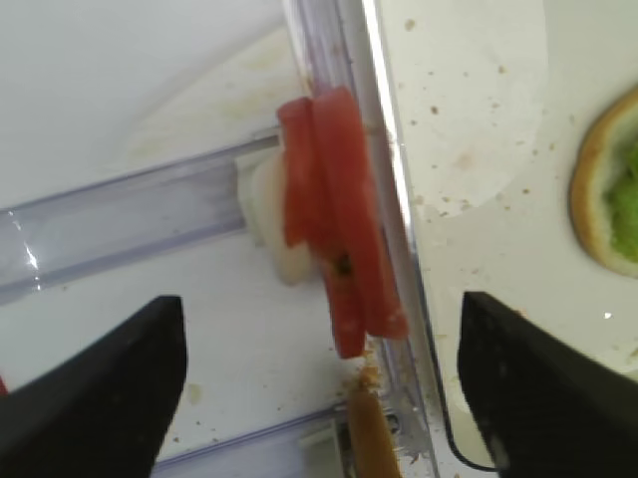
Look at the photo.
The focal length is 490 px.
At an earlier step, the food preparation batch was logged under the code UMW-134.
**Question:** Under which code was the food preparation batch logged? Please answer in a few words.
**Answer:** Batch code UMW-134

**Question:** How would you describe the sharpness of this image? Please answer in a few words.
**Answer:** Soft and rather blurry

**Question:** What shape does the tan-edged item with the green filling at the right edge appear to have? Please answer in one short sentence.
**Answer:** It appears to be round, with a curved outer edge.

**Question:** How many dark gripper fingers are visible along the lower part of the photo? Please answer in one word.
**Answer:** Two

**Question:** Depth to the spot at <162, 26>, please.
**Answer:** Roughly 16.9 centimetres.

